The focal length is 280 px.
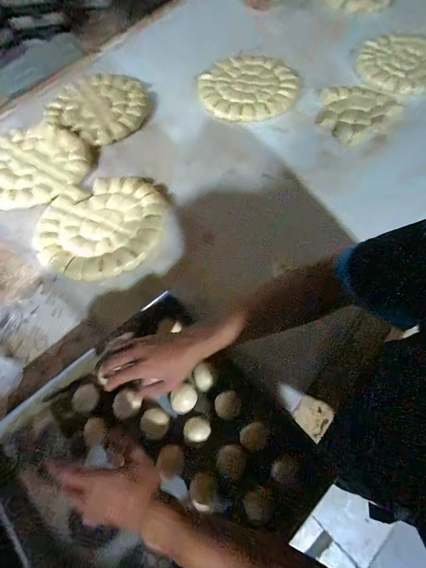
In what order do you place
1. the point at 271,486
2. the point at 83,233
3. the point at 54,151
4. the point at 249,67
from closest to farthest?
1. the point at 271,486
2. the point at 83,233
3. the point at 54,151
4. the point at 249,67

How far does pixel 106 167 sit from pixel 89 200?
0.413 ft

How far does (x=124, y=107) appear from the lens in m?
0.790

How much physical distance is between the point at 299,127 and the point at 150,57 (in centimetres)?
119.9

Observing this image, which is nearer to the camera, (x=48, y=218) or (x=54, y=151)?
(x=48, y=218)

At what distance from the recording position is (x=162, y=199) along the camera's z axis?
2.256 ft

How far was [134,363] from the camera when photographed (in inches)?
16.01

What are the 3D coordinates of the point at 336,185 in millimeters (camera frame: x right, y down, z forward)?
(410, -323, 931)

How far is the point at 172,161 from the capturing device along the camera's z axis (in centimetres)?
83.5

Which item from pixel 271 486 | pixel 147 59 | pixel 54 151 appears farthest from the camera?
pixel 147 59

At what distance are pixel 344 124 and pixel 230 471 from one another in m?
0.885

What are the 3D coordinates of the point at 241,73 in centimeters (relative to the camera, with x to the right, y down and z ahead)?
(8.9, -64.2, 87.1)

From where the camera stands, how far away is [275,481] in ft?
1.483

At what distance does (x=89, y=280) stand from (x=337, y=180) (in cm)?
81.2

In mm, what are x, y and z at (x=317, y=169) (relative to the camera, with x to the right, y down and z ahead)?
(328, -357, 884)

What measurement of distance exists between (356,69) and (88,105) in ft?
2.658

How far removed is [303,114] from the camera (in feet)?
2.537

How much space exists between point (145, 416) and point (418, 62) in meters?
1.192

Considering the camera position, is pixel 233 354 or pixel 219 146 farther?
pixel 219 146

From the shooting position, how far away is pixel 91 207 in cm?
69.4

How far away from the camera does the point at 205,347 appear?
41.3cm

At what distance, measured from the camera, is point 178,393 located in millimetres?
500

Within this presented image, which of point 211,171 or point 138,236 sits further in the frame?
point 211,171
